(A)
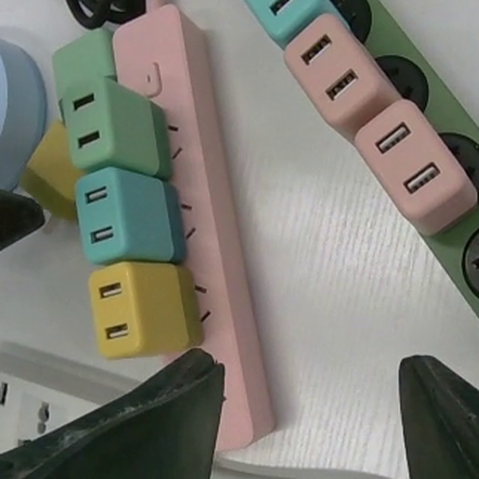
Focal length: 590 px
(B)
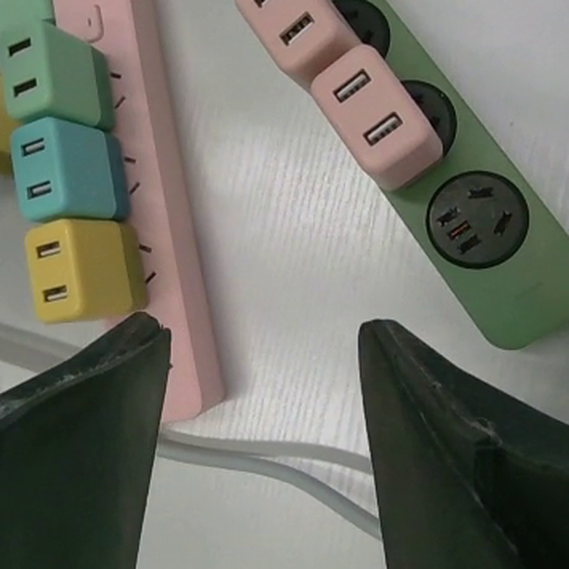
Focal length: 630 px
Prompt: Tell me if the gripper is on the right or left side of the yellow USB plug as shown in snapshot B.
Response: Right

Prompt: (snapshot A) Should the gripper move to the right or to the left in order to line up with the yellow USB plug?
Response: Left

